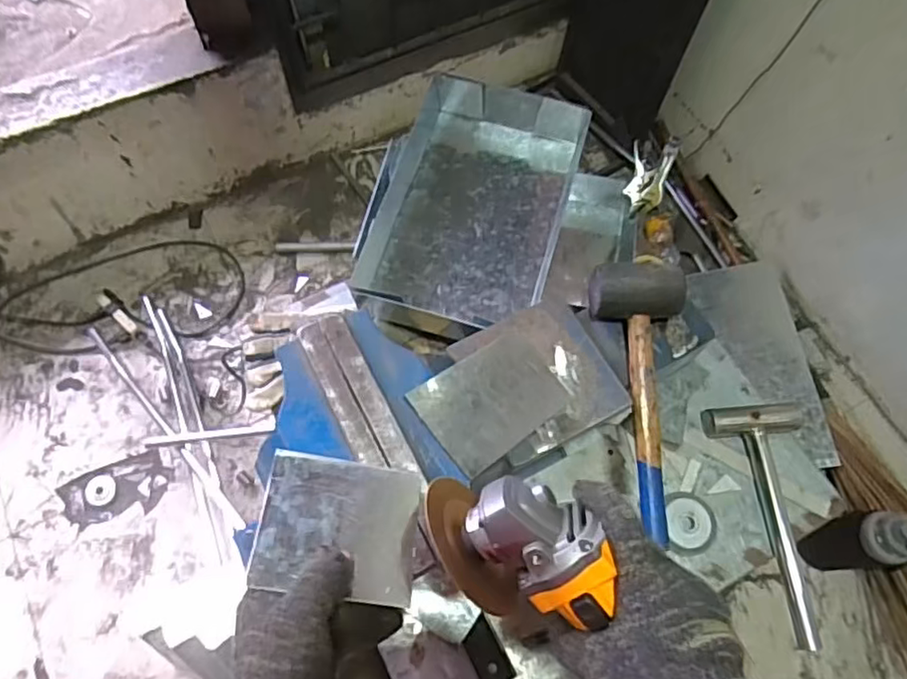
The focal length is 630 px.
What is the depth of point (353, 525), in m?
0.443
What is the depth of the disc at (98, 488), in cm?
133.3
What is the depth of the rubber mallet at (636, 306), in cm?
68.5
